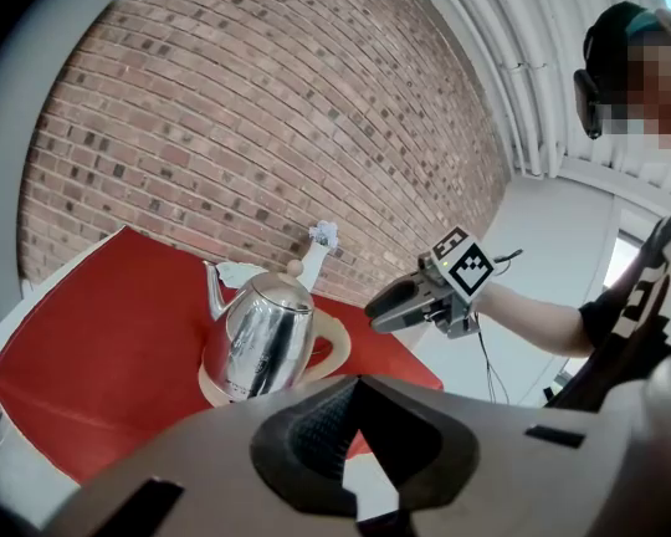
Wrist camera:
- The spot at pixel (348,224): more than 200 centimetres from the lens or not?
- no
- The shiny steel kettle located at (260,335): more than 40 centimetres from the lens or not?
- no
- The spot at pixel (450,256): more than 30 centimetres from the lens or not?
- no
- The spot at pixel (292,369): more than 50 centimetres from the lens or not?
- no
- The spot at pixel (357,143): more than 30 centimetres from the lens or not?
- yes
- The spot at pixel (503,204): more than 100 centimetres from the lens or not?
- yes
